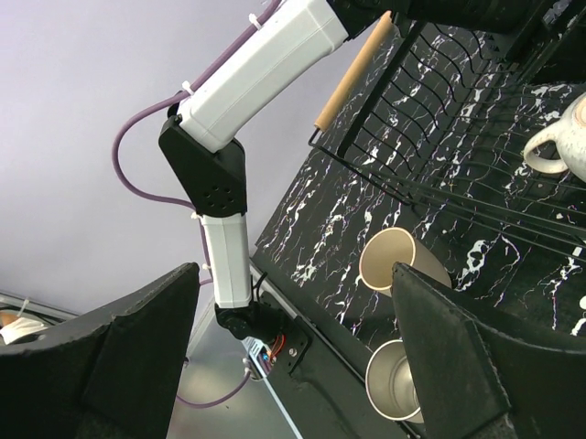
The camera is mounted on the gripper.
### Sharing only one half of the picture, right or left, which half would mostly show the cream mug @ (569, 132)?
Right

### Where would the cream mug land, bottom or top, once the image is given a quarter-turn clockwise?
Bottom

